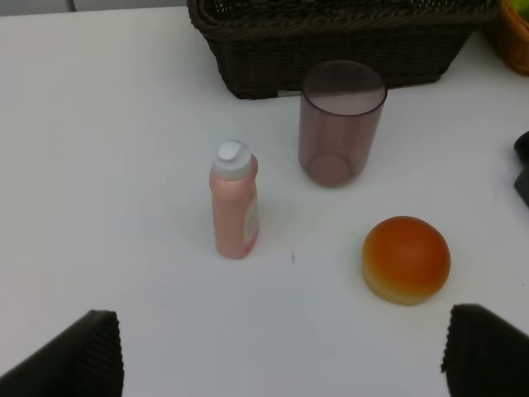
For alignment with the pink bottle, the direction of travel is left.
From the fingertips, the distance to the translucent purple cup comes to 32.1 centimeters.
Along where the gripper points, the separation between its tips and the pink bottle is 21.1 centimeters.
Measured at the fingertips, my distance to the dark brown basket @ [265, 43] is 38.3 centimeters.
